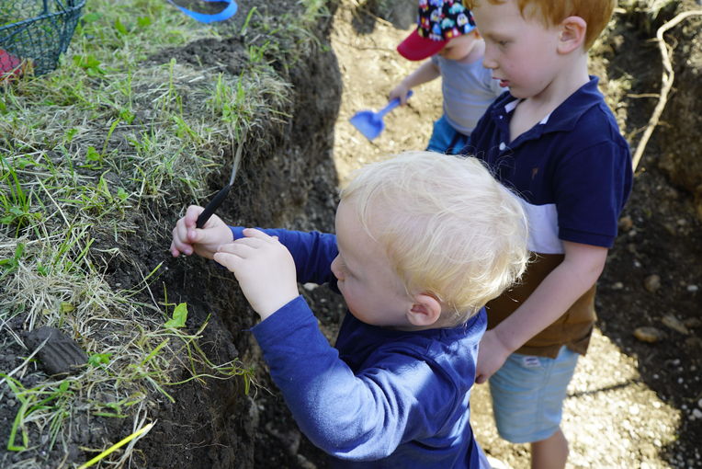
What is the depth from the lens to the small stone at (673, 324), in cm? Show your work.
Edges: (663, 316), (689, 333)
Physical span across the view ≈ 17.1 cm
Span in pixels = √((689 − 663)² + (333 − 316)²) = 31 px
Focal length ≈ 630 px
Depth = focal length × physical span / span in pixels = 630 × 17.1 / 31 = 347.5 cm
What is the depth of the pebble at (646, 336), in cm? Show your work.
Edges: (632, 334), (663, 334)
Physical span across the view ≈ 16.3 cm
Span in pixels = 663 − 632 = 31 px
Depth = focal length × physical span / span in pixels = 630 × 16.3 / 31 = 331.3 cm
